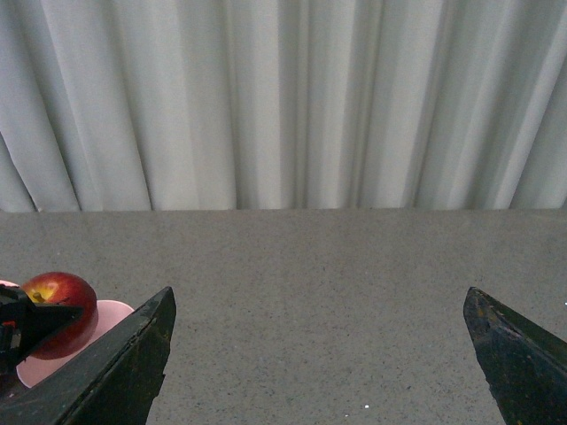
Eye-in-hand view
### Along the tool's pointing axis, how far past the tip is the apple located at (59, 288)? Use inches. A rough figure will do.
8 in

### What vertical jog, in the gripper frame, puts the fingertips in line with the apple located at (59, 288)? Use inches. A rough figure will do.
down 7 in

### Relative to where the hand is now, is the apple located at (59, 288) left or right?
left

